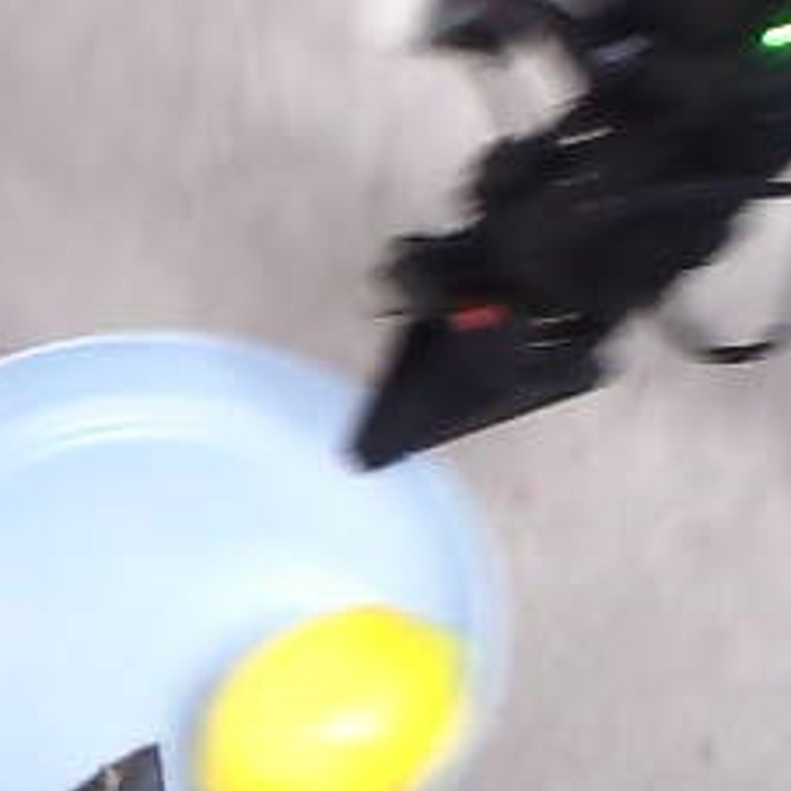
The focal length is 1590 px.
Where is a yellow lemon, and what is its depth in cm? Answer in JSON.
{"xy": [327, 726], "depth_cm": 50.5}
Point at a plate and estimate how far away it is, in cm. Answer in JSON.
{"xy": [22, 579], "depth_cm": 57.6}
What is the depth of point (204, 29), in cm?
84.9
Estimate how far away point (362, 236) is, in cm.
76.0
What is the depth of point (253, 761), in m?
0.501
